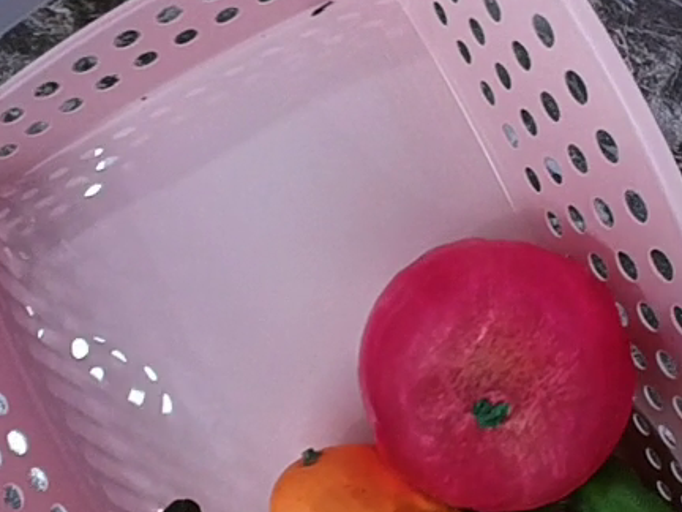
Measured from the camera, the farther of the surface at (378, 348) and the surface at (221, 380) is the surface at (221, 380).
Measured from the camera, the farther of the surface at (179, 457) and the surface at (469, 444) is the surface at (179, 457).
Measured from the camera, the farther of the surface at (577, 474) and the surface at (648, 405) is the surface at (648, 405).
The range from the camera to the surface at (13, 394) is 7 inches.
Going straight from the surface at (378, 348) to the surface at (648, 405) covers 4 inches.
